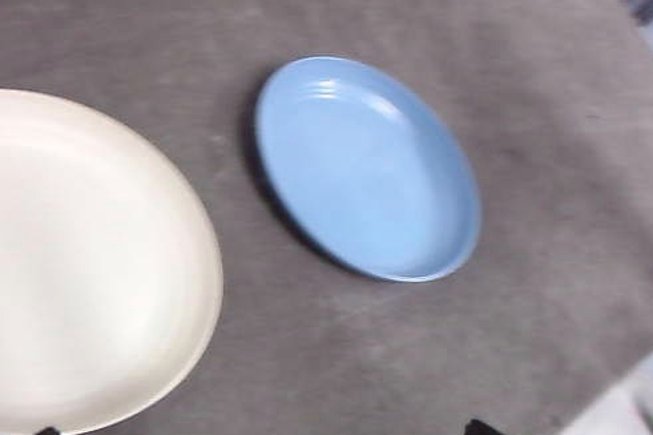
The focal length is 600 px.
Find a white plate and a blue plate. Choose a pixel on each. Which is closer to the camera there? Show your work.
White plate: at (29, 274), depth ≈ 33.4 cm
Blue plate: at (366, 168), depth ≈ 49.7 cm
Depths: 33.4 < 49.7
Closer: white plate
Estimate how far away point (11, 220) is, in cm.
34.1
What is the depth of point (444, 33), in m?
0.638
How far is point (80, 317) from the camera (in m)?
0.338
